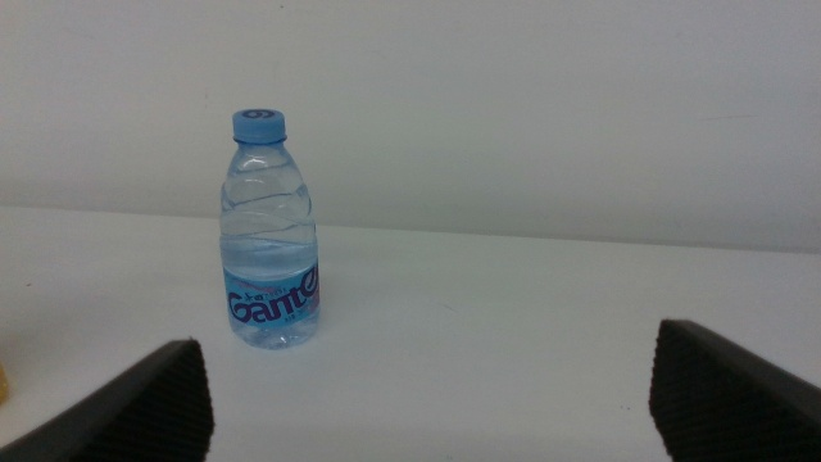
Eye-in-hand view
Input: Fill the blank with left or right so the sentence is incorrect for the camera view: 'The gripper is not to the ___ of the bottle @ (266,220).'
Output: Right
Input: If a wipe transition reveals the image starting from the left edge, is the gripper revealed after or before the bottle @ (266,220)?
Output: After
